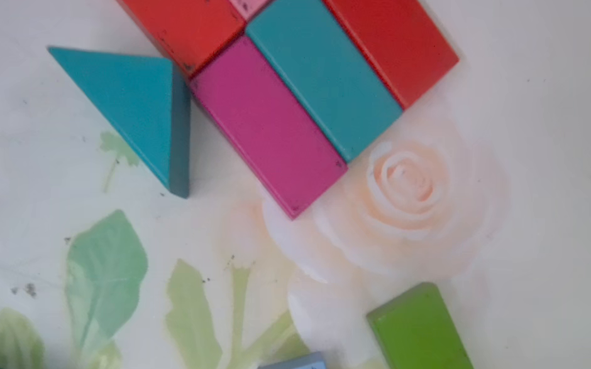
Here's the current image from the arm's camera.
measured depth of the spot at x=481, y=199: 19 cm
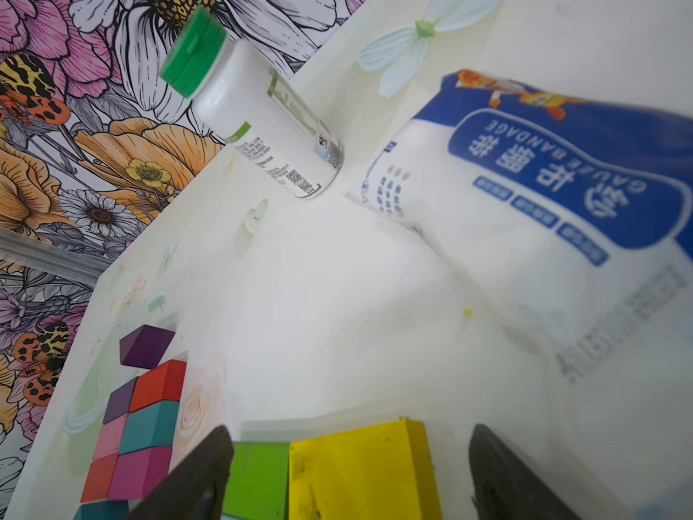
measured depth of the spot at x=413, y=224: 12 cm
